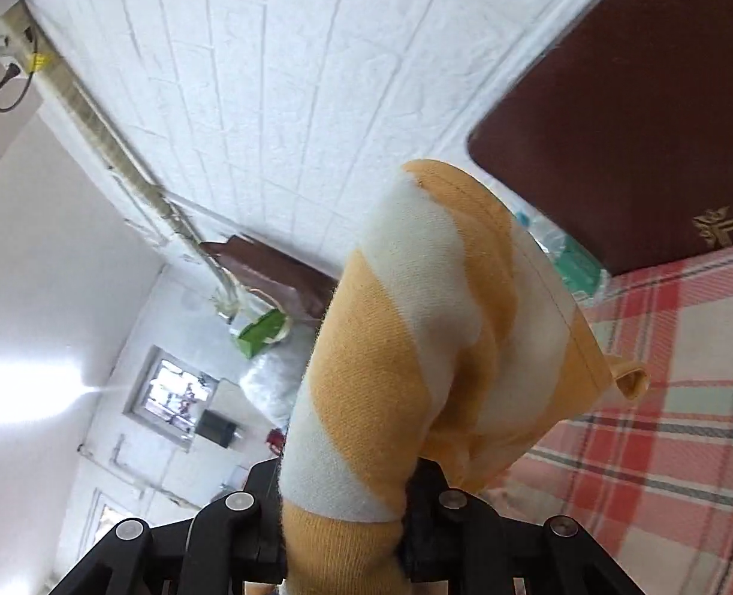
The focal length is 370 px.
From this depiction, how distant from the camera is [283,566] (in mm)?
60

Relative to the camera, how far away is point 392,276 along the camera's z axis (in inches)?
2.93

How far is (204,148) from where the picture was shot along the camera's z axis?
24.95 inches

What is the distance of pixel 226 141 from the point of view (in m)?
0.583

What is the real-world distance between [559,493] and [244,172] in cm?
73.4

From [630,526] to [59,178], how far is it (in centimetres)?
167.3

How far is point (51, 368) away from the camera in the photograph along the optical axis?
134.1 cm

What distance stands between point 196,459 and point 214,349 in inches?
30.51

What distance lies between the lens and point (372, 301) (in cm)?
7.3

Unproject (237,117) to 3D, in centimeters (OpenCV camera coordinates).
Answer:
(-19.7, -28.8, 50.5)

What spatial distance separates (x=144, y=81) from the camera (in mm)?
465

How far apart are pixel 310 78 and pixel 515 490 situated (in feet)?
1.796

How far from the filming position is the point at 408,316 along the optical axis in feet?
0.233

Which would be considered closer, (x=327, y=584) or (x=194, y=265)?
(x=327, y=584)

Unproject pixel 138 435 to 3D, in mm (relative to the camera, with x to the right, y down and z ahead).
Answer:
(-1566, 920, 2056)

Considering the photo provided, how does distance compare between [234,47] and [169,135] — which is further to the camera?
[169,135]

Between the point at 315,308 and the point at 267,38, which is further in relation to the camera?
the point at 315,308
